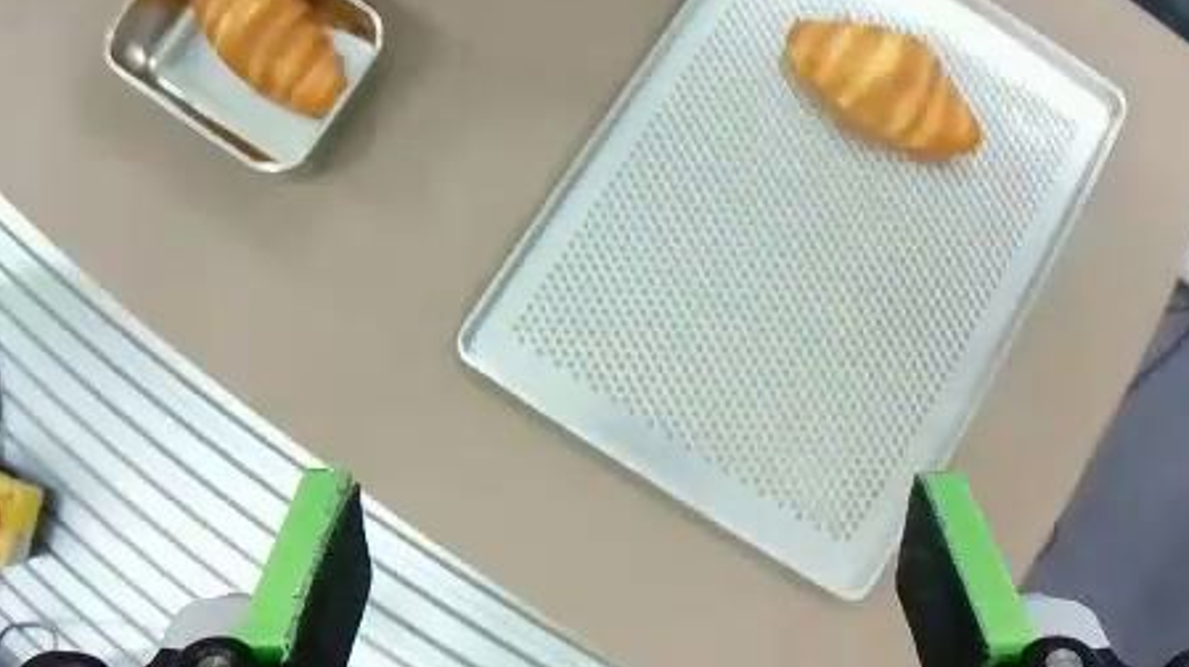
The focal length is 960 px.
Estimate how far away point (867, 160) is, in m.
0.631
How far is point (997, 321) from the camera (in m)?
0.608
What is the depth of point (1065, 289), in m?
0.616
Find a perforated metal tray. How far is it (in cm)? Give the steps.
Position in the image: (763, 308)
Opposite edges: (611, 111), (1002, 356)
Size in the image = sqrt((1002 - 611)**2 + (356 - 111)**2) = 461 px
Actual size ~ 30.8 cm
Depth = focal length * actual size / size in the image = 960 * 30.8 / 461 = 64.1 cm
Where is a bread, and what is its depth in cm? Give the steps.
Position in the image: (885, 86)
Opposite edges: (787, 42), (975, 123)
Size in the image = sqrt((975 - 787)**2 + (123 - 42)**2) = 205 px
Actual size ~ 13.5 cm
Depth = focal length * actual size / size in the image = 960 * 13.5 / 205 = 63.2 cm
